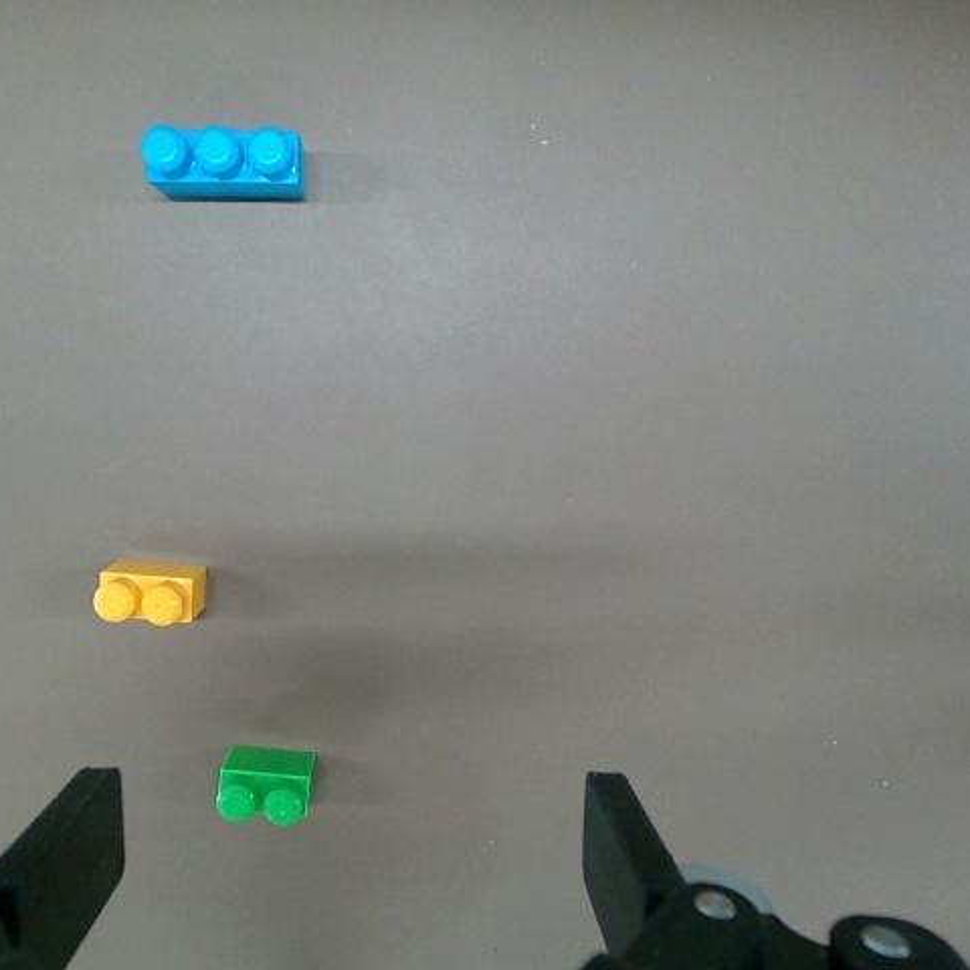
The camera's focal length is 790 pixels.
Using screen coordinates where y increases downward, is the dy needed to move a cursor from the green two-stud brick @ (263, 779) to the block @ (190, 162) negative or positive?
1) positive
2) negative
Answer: 2
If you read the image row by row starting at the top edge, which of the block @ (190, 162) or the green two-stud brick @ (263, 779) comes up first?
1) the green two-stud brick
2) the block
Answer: 2
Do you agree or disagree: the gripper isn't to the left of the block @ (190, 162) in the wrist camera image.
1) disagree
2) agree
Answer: 2
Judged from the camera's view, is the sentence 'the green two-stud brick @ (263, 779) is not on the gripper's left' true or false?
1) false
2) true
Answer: 1
